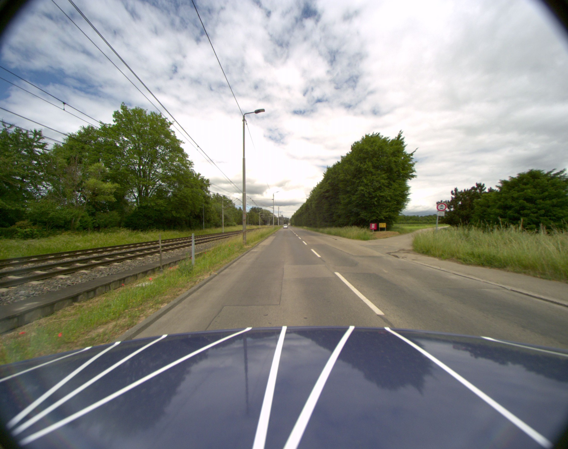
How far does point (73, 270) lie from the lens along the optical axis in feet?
25.8

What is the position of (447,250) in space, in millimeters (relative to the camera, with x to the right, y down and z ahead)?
(7378, 1068, 9042)

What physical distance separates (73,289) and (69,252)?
11475 mm

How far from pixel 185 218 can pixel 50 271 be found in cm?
3425

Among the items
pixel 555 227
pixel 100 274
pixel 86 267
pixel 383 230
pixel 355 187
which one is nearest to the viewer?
pixel 100 274

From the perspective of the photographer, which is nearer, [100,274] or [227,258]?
[100,274]

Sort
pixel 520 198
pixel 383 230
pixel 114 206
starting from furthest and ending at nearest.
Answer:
pixel 114 206, pixel 383 230, pixel 520 198

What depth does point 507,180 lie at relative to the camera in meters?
13.3

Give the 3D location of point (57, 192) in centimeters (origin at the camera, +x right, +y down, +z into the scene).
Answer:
(-2499, -377, 2192)

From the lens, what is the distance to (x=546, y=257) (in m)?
5.88

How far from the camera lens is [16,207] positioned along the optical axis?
16.9 m

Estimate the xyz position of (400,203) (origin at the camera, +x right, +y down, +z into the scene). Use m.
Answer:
(13.46, -2.71, 23.33)

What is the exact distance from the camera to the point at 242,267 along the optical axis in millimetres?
7973

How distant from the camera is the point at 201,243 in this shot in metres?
17.0

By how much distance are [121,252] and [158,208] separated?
17319 mm

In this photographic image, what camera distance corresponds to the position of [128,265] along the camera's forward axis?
852cm

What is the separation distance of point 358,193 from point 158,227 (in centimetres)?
3109

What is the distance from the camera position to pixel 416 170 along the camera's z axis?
23478mm

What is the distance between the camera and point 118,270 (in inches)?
304

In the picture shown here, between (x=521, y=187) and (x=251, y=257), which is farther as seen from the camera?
(x=521, y=187)

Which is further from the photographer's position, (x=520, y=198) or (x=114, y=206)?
(x=114, y=206)

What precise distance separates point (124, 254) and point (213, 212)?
48.1 metres

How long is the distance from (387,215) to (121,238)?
28022 mm
